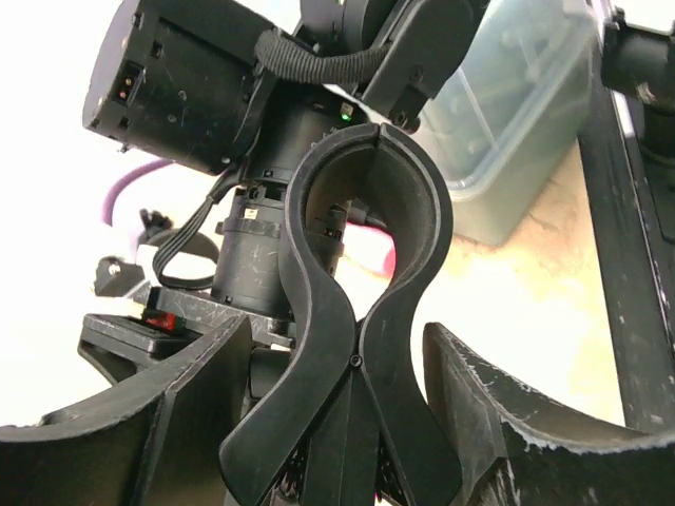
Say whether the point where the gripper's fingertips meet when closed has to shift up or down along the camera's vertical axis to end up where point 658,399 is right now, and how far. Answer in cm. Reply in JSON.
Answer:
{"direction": "down", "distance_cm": 8.0}

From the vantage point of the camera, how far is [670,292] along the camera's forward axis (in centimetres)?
34.0

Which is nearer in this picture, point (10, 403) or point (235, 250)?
point (235, 250)

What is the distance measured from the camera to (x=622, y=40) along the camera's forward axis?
314mm

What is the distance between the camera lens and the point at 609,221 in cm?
39.9

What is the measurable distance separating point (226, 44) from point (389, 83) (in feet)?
0.211

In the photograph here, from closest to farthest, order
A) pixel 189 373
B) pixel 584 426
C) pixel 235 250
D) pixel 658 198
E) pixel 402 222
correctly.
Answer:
pixel 584 426, pixel 189 373, pixel 402 222, pixel 235 250, pixel 658 198

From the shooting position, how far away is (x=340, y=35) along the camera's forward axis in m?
0.192

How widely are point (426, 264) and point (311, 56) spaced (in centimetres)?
10.9

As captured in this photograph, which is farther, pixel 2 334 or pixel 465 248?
pixel 2 334

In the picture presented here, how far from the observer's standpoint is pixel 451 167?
0.353 m

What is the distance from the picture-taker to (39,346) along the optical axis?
0.660m

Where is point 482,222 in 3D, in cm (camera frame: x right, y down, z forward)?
(13.1, -2.7, 40.4)

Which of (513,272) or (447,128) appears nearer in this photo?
(447,128)

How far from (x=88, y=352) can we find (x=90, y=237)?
0.616 meters

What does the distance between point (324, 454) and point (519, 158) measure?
1.173ft

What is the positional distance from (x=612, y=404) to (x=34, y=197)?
76.6 cm

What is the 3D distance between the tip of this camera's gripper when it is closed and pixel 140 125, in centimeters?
10.4

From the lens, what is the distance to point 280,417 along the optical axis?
0.296 ft

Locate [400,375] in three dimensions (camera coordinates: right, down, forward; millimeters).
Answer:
(13, 26, 96)

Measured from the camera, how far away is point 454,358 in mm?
106

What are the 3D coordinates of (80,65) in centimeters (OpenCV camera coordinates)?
(-42.3, -30.9, 76.8)

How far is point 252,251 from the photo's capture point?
0.199 m

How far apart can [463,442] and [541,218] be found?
1.294ft

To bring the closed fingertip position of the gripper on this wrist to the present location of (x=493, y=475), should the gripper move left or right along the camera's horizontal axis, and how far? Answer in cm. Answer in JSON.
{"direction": "right", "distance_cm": 2.4}

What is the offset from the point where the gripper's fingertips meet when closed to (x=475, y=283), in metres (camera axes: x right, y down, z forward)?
(0.134, 0.004, 0.289)

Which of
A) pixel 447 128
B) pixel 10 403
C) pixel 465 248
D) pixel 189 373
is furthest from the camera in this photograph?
pixel 10 403
